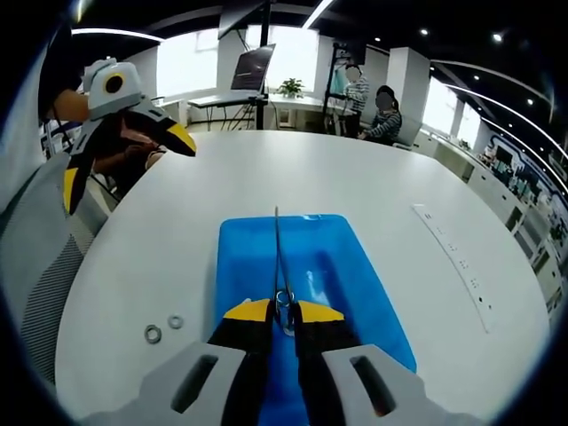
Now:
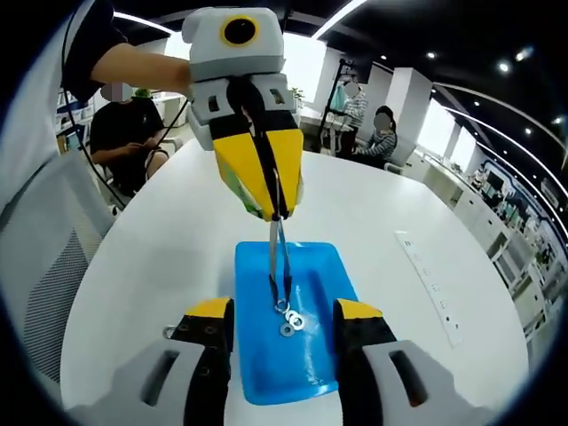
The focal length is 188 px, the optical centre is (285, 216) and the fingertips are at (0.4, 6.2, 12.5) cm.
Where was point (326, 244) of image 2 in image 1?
[336, 216]
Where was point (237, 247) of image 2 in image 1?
[222, 225]
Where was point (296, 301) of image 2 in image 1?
[308, 286]
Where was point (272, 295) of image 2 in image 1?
[274, 283]
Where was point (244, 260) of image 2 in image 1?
[235, 241]
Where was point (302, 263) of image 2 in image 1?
[311, 238]
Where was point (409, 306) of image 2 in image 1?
[438, 286]
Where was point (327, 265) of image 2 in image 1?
[339, 240]
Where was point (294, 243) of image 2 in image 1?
[301, 216]
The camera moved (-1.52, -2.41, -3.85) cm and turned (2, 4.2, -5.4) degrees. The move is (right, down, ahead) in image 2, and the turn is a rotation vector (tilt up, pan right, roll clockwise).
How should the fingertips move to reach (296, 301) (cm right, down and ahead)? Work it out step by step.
Same point in image 1: (308, 286)
Lens distortion: small
Without the rotation = (308, 286) rotated by (-2, -4.2, 5.4) degrees = (287, 294)
Disparity in x = 287 − 296 = -9 px, too small to triangulate
Depth by eye ≈ 21.3 cm
Right of the camera ≈ 1.4 cm
Down from the camera ≈ 10.4 cm
Offset = (right, down, depth) − fingertips = (1.4, 10.4, 21.3) − (0.4, 6.2, 12.5) = (1.0, 4.2, 8.8) cm
Between the fingers? no
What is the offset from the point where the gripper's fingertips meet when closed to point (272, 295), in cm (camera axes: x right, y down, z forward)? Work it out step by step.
Same point in image 1: (274, 283)
Lens distortion: small
Without the rotation = (274, 283) rotated by (-2, -4.2, 5.4) degrees = (253, 289)
Disparity in x = 253 − 272 = -19 px
Pixels from centre = 253 − 285 = -32 px
Depth = (focal length × move right − pixels from centre × move ahead) / disparity = (188 × (-1.52) − (-32) × (-3.85)) / (-19) = (-285.76 − 123.2) / (-19) = -408.96 / (-19) = 21.5 cm
Right of the camera ≈ -1.5 cm
Down from the camera ≈ 9.7 cm
Offset = (right, down, depth) − fingertips = (-1.5, 9.7, 21.5) − (0.4, 6.2, 12.5) = (-1.9, 3.5, 9.0) cm
Between the fingers? no
